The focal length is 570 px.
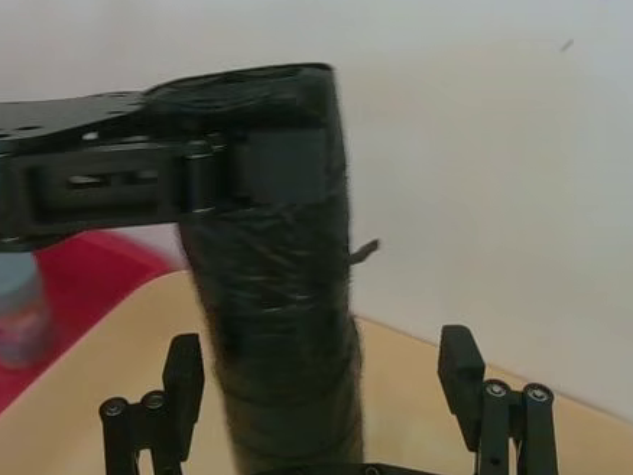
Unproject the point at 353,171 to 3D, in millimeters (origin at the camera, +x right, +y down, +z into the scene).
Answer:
(21, -39, 331)

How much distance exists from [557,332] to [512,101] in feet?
0.450

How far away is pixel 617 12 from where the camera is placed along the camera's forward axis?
0.229 meters

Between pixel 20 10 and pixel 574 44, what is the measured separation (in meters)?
0.361

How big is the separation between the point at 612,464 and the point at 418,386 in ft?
0.391

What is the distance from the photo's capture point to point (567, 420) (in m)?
0.339

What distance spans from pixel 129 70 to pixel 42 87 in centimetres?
10.2

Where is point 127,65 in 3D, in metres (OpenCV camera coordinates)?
(-0.126, -0.115, 0.372)

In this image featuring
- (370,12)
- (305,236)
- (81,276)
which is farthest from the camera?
(81,276)

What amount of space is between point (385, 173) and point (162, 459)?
22.1 centimetres

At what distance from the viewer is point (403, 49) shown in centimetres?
27.8

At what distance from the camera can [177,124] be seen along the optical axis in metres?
0.130

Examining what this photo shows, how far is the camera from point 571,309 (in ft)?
1.023

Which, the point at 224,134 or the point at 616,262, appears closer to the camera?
the point at 224,134

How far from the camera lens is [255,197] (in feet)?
0.442

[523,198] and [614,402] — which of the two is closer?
[523,198]

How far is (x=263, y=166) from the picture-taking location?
132mm

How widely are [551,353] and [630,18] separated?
186 millimetres

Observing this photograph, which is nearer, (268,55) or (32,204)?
(32,204)

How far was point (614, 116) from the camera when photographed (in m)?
0.251

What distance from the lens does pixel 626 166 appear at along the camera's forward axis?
260 millimetres

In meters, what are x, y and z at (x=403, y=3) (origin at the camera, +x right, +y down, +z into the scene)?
(0.041, -0.111, 0.266)

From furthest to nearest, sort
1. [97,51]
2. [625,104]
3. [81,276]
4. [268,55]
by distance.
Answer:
[81,276]
[97,51]
[268,55]
[625,104]
